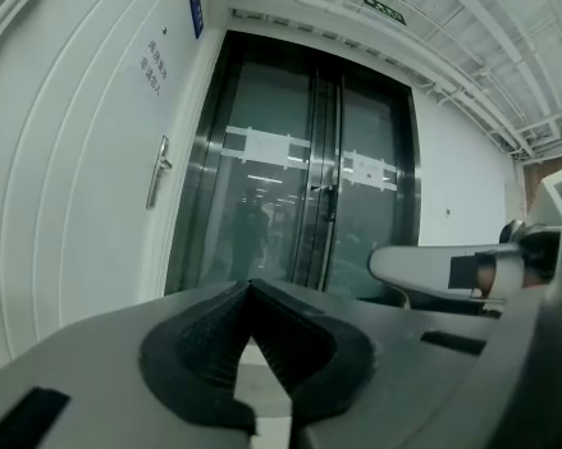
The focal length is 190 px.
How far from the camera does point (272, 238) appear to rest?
1.36m

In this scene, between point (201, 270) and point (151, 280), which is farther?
point (201, 270)

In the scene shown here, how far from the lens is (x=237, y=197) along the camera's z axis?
1296mm

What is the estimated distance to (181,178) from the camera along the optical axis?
933mm

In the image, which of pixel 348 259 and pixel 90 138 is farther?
pixel 348 259

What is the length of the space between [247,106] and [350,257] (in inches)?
55.89

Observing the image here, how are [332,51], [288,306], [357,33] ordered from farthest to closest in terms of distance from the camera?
[332,51], [357,33], [288,306]

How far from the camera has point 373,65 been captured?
145.0cm

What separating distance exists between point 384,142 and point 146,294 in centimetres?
208.3

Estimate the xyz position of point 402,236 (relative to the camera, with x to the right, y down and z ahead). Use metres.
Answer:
(1.100, 0.133, 1.674)

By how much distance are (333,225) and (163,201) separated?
1113 millimetres

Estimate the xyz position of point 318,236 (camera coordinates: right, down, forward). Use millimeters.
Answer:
(270, 86, 1430)

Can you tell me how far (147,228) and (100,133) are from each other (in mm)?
527

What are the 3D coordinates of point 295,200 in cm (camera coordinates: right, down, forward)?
(10.4, -17.3, 139.4)

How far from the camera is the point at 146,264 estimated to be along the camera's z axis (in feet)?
2.57

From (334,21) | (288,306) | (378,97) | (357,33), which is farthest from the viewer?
(378,97)

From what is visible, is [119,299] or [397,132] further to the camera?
[397,132]

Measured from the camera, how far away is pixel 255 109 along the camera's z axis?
129.9 cm

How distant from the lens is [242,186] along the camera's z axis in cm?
130.1

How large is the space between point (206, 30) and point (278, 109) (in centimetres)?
77.8

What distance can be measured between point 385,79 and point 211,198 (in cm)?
199.4

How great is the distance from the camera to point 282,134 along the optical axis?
1.36m

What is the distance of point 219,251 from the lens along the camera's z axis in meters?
1.28
